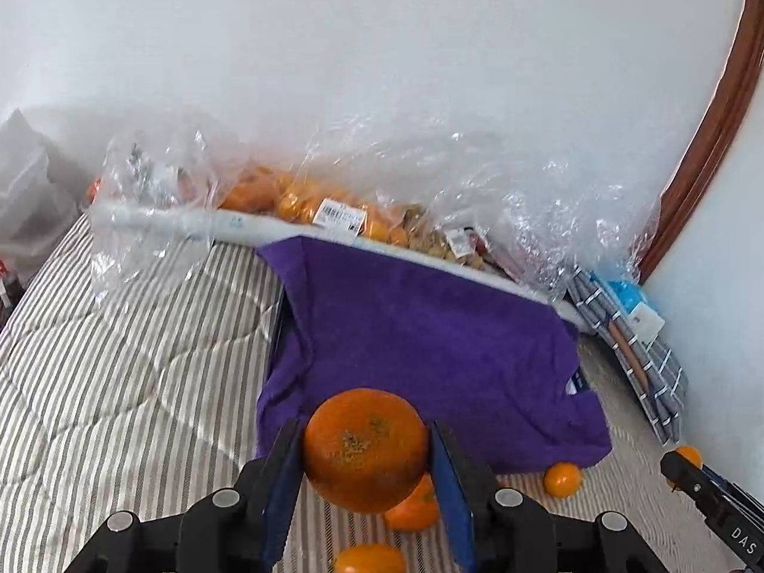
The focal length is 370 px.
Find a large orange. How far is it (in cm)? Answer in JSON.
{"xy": [366, 439], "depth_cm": 10.6}
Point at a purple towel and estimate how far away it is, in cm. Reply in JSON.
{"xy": [485, 362], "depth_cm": 35.1}
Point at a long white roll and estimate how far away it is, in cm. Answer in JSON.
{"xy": [192, 222], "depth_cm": 31.9}
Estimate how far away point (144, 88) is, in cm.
33.3
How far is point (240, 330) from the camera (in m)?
0.298
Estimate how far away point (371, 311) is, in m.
0.349
